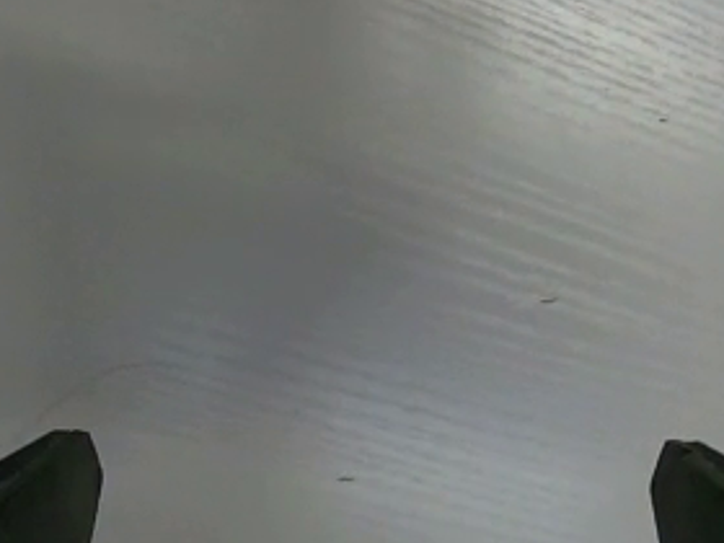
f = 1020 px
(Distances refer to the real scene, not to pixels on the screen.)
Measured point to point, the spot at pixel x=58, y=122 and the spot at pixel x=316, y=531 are 117 mm apart.
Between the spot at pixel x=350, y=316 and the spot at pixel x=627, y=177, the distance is 71 mm.
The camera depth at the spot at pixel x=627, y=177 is 230 mm.
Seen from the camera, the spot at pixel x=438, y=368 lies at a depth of 243 mm.
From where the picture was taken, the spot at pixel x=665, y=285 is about 239 mm away.
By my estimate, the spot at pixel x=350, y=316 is 238 mm from the camera.
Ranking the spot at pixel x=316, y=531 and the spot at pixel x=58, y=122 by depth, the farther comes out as the spot at pixel x=316, y=531.
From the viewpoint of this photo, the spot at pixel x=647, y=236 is 235 mm away.
